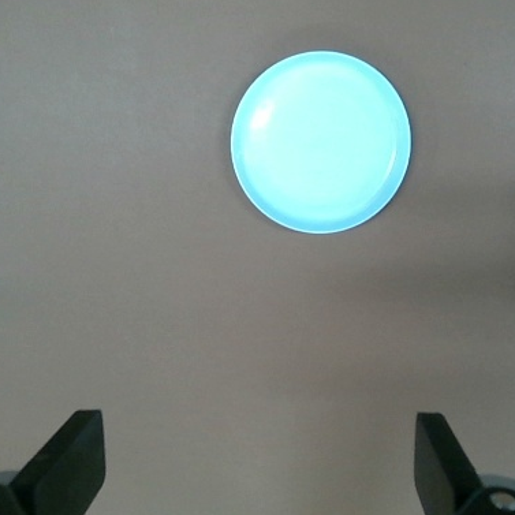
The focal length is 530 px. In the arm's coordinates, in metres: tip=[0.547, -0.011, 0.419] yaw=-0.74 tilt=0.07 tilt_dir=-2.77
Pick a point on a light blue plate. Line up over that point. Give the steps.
Light blue plate: at (320, 137)
Spot straight below the gripper: (295, 240)
Offset right in the image ≈ 0.028 m
Offset up in the image ≈ 0.111 m
Image right, in the arm's axes = (cos(yaw), sin(yaw)) = (cos(-0.74), sin(-0.74)) = (0.738, -0.674)
Image up, in the arm's axes = (-sin(yaw), cos(yaw)) = (0.674, 0.738)
Move = offset right × image right + offset up × image up = 0.028 × (0.738, -0.674) + 0.111 × (0.674, 0.738) = (0.095, 0.063) m
Goal = tip + move = (0.547, -0.011) + (0.095, 0.063) = (0.642, 0.052) m
Length of the move = √(0.095² + 0.063²) = 0.114 m
Lined up already (within 0.02 m)? 0.114 ≥ 0.02, so no
